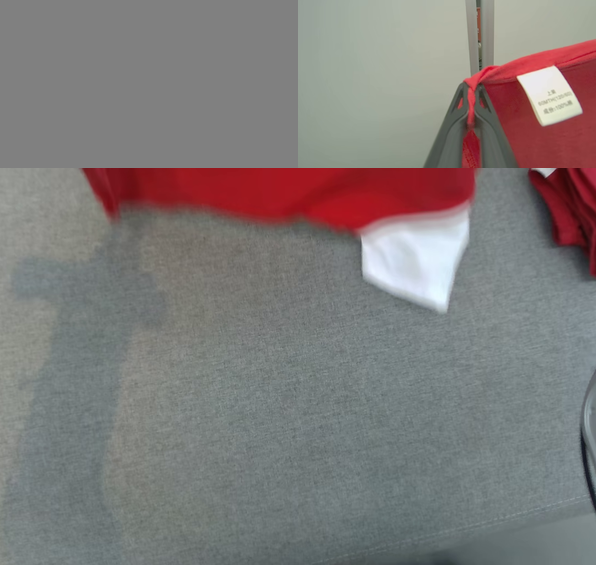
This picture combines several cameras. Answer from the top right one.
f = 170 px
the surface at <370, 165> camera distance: 58.4 cm
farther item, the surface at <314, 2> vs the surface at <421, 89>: the surface at <421, 89>
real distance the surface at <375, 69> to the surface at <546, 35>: 54.5 cm
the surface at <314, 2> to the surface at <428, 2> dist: 23.4 cm
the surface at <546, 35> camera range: 52.0 cm
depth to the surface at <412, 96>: 50.2 cm
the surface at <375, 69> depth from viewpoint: 44.0 cm
